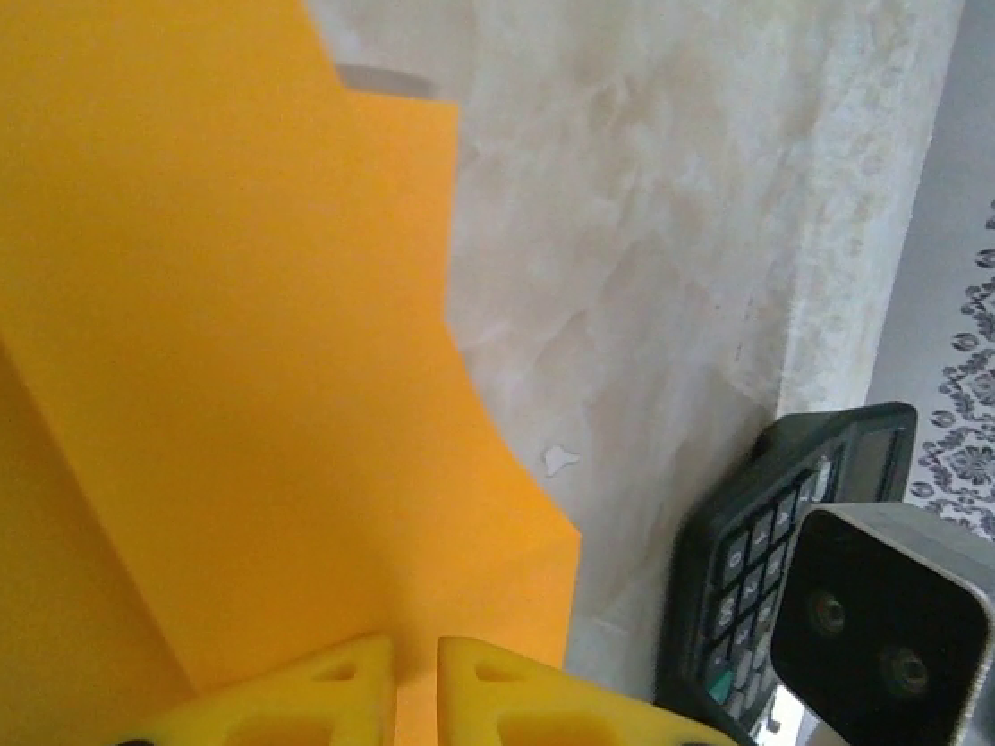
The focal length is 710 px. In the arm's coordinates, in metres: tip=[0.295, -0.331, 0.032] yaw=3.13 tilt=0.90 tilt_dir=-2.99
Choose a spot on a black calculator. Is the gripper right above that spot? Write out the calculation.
Black calculator: pixel (841, 457)
Spot straight below the gripper: (332, 625)
Error right in the picture ~ 0.239 m
Error up in the picture ~ -0.039 m (as if seen from straight overhead; perspective puts the point's pixel above the landing spot)
Picture right, in the arm's axes = (cos(yaw), sin(yaw)) = (cos(3.13), sin(3.13)) = (-1.000, 0.012)
Picture up, in the arm's axes = (-sin(yaw), cos(yaw)) = (-0.012, -1.000)
Move = error right * picture right + error up * picture up = 0.239 * (-1.000, 0.012) + (-0.039) * (-0.012, -1.000) = (-0.239, 0.042) m
Goal = tip + move = (0.295, -0.331) + (-0.239, 0.042) = (0.056, -0.289) m
Distance to move = sqrt((-0.239)**2 + 0.042**2) = 0.243 m
Lined up (within 0.02 m)? 0.243 >= 0.02, so no
